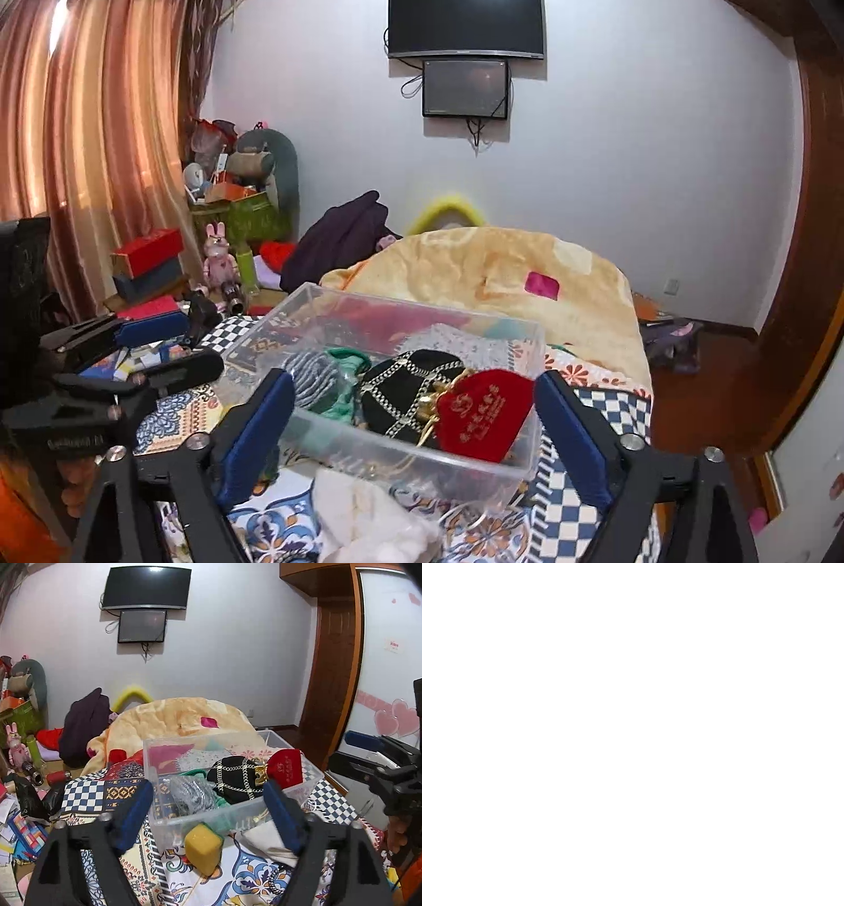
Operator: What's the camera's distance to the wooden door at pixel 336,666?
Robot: I'd estimate 156.5 centimeters.
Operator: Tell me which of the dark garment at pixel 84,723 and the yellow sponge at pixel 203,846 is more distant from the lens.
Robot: The dark garment is the farther one.
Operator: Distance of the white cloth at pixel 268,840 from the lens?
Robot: Somewhere near 17.8 centimeters.
